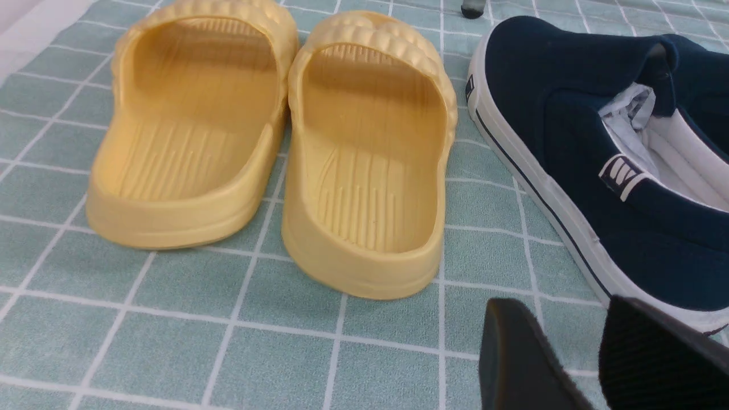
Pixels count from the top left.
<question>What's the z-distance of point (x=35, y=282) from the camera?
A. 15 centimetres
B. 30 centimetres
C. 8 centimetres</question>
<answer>B</answer>
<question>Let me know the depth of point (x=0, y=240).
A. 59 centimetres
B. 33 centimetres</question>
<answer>B</answer>
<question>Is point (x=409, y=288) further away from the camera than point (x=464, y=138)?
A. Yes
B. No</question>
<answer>B</answer>
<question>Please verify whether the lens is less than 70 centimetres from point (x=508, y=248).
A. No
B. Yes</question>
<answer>B</answer>
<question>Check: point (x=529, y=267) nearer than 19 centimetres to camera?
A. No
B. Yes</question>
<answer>A</answer>
